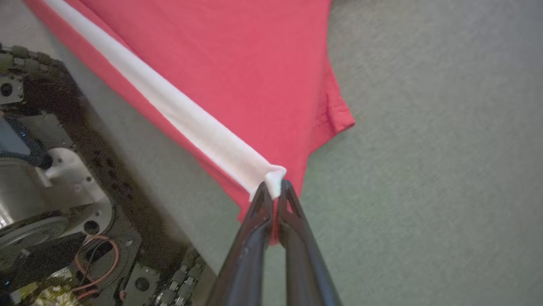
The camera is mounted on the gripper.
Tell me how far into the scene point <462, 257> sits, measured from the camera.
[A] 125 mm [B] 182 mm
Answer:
B
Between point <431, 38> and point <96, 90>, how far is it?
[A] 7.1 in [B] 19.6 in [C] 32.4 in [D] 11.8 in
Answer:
D
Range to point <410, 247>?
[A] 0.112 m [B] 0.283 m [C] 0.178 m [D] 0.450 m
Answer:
C
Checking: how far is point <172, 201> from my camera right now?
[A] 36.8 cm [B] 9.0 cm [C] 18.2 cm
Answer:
C
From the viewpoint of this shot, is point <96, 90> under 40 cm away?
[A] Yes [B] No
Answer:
A
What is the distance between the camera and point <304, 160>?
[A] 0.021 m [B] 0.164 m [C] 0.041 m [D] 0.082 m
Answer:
B
